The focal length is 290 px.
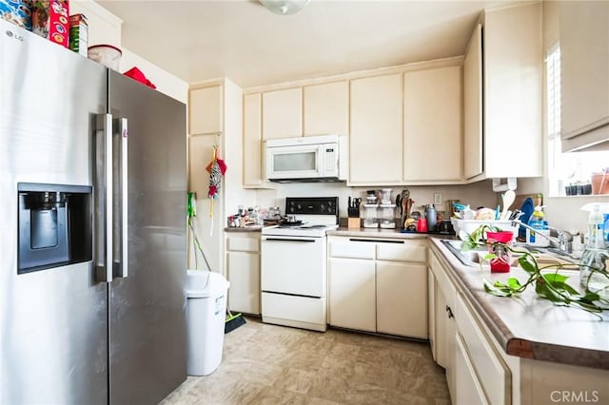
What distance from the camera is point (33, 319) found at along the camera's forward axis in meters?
1.01

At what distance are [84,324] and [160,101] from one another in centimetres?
113

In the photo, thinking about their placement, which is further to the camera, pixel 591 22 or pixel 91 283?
pixel 91 283

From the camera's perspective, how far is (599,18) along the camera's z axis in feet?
2.50

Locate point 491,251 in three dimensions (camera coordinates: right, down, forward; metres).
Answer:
(0.73, 0.19, 1.12)

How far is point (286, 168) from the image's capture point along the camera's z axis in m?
2.86

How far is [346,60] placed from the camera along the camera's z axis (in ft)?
8.30

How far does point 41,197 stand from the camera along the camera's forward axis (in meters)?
1.06

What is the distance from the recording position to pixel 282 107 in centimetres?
298

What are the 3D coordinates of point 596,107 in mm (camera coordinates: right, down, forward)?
(783, -254, 771)

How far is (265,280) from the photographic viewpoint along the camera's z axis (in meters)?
2.63

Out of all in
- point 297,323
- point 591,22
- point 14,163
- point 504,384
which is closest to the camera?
point 504,384

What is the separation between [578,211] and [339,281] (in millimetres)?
1621

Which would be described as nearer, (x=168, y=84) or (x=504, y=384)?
(x=504, y=384)

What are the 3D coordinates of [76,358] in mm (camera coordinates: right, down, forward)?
(-912, 627, 1149)

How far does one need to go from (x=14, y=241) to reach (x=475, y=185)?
3.03 metres

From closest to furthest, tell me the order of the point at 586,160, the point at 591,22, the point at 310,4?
the point at 591,22, the point at 586,160, the point at 310,4

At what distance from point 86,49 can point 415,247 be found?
238 cm

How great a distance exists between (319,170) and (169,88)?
1.68 metres

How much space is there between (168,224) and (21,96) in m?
0.81

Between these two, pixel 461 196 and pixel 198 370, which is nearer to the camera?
pixel 198 370

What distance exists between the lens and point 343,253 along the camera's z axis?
2.47 m

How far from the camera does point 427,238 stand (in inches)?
88.0
